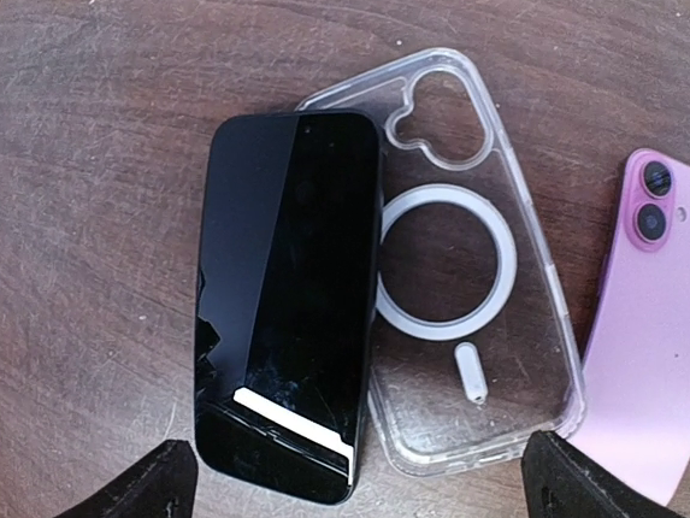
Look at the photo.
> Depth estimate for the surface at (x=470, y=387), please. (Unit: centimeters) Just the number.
14.0
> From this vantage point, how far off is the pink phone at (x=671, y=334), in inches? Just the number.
4.8
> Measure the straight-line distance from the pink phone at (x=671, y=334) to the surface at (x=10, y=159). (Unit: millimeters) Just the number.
366
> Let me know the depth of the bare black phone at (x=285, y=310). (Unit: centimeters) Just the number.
14.1
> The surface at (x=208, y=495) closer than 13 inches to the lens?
Yes
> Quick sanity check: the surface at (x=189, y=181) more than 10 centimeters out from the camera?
Yes
